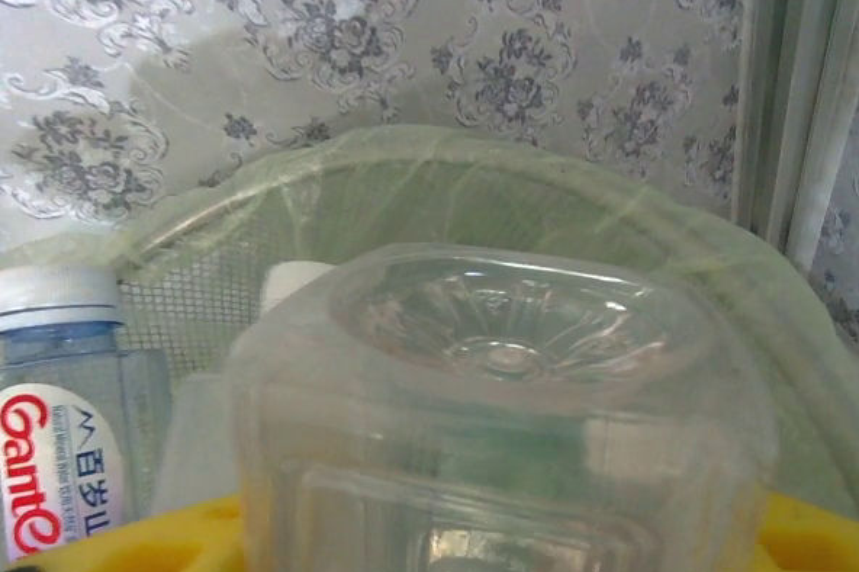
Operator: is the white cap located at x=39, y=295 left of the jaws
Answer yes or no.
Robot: Yes.
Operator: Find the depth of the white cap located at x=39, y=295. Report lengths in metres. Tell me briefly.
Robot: That's 0.162m.
